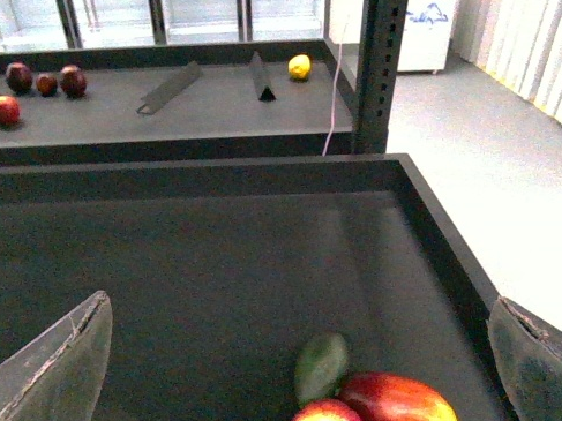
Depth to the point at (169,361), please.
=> Somewhere near 57 centimetres.
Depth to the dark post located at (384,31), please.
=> Somewhere near 77 centimetres.
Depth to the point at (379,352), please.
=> Somewhere near 59 centimetres.
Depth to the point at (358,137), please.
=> Somewhere near 91 centimetres.
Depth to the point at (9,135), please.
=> Somewhere near 113 centimetres.
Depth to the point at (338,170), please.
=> Somewhere near 88 centimetres.
